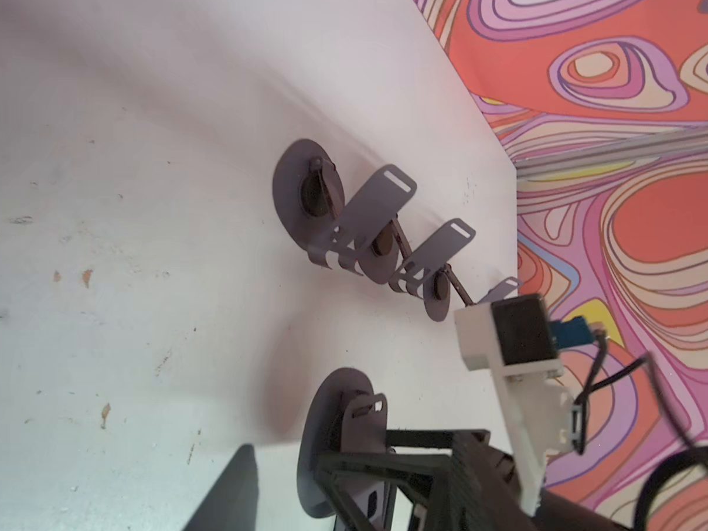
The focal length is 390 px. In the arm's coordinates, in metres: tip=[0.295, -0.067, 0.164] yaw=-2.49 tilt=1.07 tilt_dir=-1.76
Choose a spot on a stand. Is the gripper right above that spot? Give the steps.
Stand: pixel (324, 434)
Where the gripper would land: (80, 391)
Gap right in the image ≈ 0.112 m
Gap up in the image ≈ -0.034 m
Image right, in the arm's axes = (cos(yaw), sin(yaw)) = (cos(-2.49), sin(-2.49)) = (-0.795, -0.606)
Image up, in the arm's axes = (-sin(yaw), cos(yaw)) = (0.606, -0.795)
Move = gap right * image right + gap up * image up = 0.112 * (-0.795, -0.606) + (-0.034) * (0.606, -0.795) = (-0.110, -0.041) m
Goal = tip + move = (0.295, -0.067) + (-0.110, -0.041) = (0.185, -0.108) m
Distance to move = sqrt((-0.110)^2 + (-0.041)^2) = 0.117 m
Lined up (within 0.02 m)? 0.117 >= 0.02, so no
